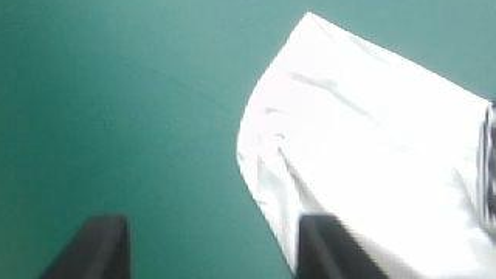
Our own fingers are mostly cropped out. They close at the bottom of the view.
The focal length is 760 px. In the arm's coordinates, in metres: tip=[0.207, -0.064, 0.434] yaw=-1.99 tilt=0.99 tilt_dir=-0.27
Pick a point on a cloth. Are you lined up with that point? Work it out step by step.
Cloth: at (355, 135)
Where the gripper would land if lowered straight down: below the picture
Error right in the picture ≈ 0.021 m
Error up in the picture ≈ 0.220 m
Picture right, in the arm's axes = (cos(yaw), sin(yaw)) = (cos(-1.99), sin(-1.99)) = (-0.407, -0.913)
Picture up, in the arm's axes = (-sin(yaw), cos(yaw)) = (0.913, -0.407)
Move = error right · picture right + error up · picture up = 0.021 · (-0.407, -0.913) + 0.220 · (0.913, -0.407) = (0.192, -0.109) m
Goal = tip + move = (0.207, -0.064) + (0.192, -0.109) = (0.399, -0.173) m
Distance to move = √(0.192² + (-0.109)²) = 0.221 m
Lined up (within 0.02 m)? 0.221 ≥ 0.02, so no
